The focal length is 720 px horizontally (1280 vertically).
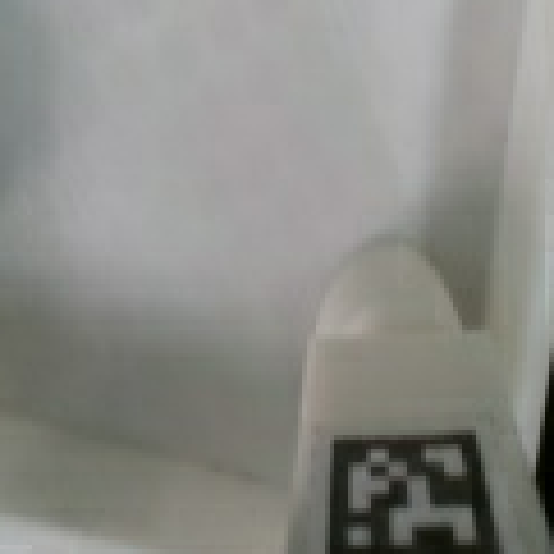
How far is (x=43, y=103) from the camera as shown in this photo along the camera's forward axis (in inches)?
6.08

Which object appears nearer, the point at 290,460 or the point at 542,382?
the point at 542,382

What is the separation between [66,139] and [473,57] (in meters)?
0.08

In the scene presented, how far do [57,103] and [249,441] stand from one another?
5.6cm

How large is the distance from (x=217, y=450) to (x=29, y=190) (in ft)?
0.16

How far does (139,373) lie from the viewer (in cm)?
16.1

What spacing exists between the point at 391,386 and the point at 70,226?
0.09m

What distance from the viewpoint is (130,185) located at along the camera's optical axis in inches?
6.13

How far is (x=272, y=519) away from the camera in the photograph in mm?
155

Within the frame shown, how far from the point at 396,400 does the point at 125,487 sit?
0.250 ft

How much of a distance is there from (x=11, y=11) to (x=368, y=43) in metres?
0.07

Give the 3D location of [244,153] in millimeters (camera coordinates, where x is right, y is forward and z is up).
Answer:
(-7, 153, 14)

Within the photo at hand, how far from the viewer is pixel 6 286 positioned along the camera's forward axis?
160mm

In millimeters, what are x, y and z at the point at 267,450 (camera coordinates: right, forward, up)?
(-2, 162, -22)

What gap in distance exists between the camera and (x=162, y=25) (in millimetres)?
151

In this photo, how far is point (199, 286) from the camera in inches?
6.20

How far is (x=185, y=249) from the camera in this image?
0.514 feet

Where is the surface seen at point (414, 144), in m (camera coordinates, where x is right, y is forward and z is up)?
(0.029, 0.150, 0.016)

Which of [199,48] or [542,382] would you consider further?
[199,48]

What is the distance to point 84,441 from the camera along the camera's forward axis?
0.536 ft
